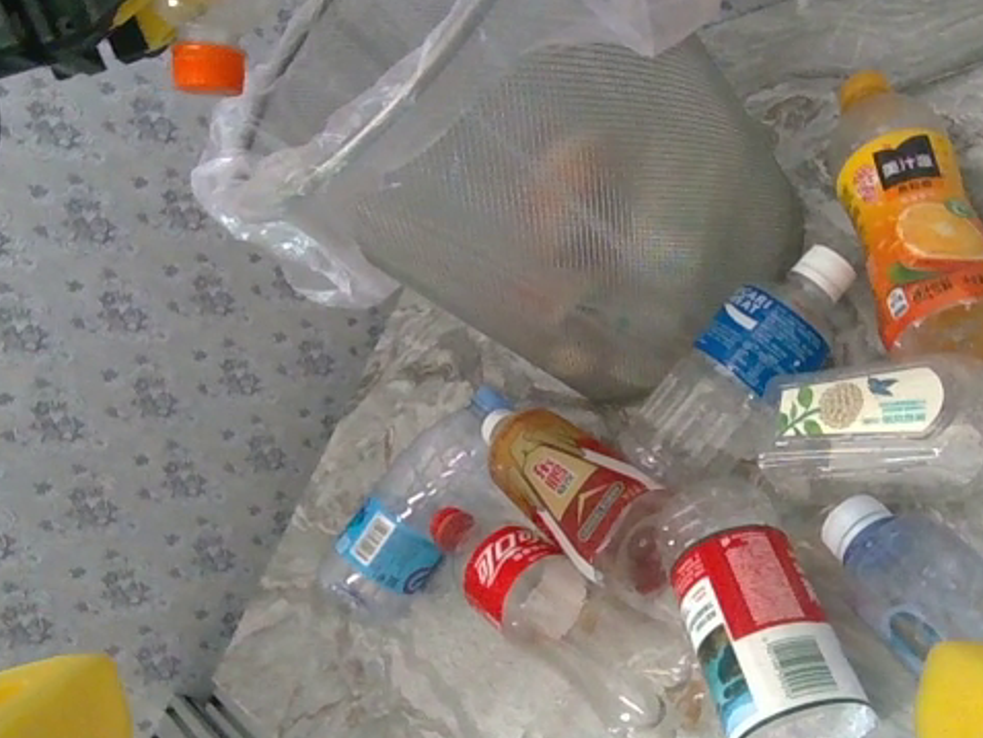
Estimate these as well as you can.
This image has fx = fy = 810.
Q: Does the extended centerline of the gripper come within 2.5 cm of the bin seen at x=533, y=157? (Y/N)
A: Y
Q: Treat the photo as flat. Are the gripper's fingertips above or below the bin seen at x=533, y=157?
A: below
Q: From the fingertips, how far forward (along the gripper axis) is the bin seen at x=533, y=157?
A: ~317 mm
